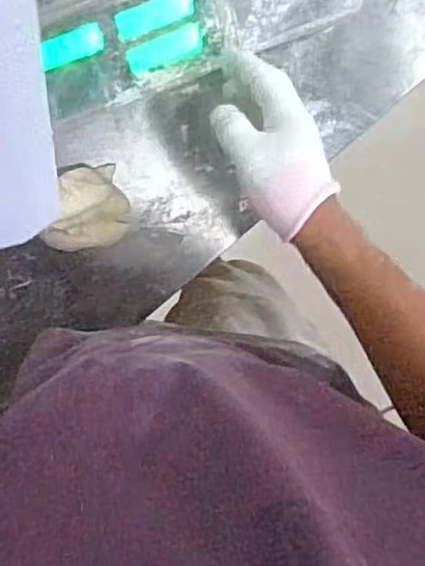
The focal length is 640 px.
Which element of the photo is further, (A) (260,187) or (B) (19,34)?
(A) (260,187)

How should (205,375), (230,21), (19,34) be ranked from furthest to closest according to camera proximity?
1. (230,21)
2. (19,34)
3. (205,375)

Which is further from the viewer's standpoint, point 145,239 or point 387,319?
point 145,239

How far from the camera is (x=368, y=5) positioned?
2.031 ft

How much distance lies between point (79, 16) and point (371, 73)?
302 mm

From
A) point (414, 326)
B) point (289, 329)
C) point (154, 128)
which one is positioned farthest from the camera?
point (289, 329)

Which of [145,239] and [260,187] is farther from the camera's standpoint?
[145,239]

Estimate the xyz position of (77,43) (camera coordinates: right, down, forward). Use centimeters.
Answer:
(-11.4, -20.2, 52.0)

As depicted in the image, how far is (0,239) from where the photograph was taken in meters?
0.481

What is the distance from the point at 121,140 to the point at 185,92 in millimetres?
78

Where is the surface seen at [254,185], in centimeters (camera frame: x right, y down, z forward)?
(3.1, -7.3, 47.2)

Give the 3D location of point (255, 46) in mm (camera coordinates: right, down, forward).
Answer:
(39, -215, 571)

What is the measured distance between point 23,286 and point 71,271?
1.93 inches

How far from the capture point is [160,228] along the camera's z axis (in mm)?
634

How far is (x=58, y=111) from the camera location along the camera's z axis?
55.1 cm

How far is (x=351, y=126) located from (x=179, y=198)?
7.41 inches

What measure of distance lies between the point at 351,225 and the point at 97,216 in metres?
0.240

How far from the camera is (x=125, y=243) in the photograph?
0.631 m

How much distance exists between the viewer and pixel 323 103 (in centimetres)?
63.8

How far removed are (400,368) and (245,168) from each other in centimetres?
18.2

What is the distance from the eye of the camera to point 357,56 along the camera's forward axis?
2.083 ft

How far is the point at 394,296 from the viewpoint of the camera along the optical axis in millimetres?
468

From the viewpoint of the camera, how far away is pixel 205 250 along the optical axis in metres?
0.650
